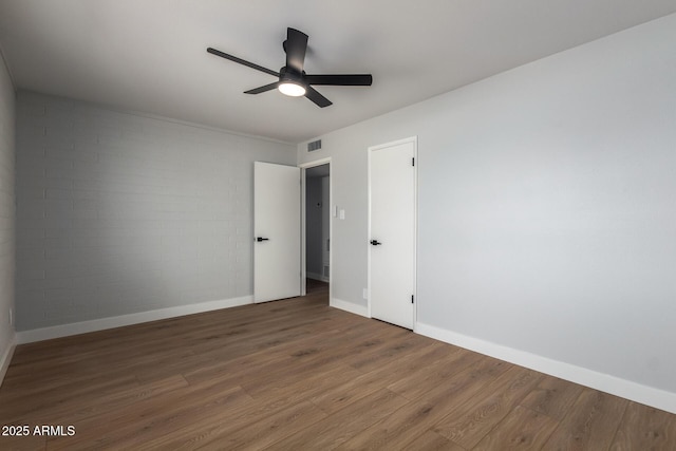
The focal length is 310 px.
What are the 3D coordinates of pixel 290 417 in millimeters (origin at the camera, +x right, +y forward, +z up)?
(-306, 1998, -1251)

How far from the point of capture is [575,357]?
8.06ft

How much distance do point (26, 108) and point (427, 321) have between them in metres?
4.90

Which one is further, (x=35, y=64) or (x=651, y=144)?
(x=35, y=64)

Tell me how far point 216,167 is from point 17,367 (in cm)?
299

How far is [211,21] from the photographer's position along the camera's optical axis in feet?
7.11

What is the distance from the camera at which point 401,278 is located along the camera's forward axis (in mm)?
3736

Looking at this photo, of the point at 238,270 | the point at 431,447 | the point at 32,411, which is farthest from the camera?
the point at 238,270

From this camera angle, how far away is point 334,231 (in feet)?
15.4

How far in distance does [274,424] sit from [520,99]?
10.7ft

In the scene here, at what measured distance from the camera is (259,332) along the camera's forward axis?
3.59m

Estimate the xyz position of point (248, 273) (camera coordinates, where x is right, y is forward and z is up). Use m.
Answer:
(-1.42, 4.89, -0.76)

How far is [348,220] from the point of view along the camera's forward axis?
447cm

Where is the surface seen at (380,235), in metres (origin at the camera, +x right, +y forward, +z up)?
(0.56, 3.99, -0.12)

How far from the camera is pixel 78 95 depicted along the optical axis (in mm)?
3402

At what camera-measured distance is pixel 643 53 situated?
218 centimetres

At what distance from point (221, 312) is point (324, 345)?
1981 millimetres

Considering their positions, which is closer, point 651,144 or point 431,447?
point 431,447

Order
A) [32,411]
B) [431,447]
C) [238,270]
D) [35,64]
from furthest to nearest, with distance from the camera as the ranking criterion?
[238,270] → [35,64] → [32,411] → [431,447]

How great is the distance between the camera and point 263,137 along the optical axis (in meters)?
5.04

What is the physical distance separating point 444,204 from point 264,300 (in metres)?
3.19

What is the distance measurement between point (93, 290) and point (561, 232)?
4.89 metres

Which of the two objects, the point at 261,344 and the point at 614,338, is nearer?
the point at 614,338
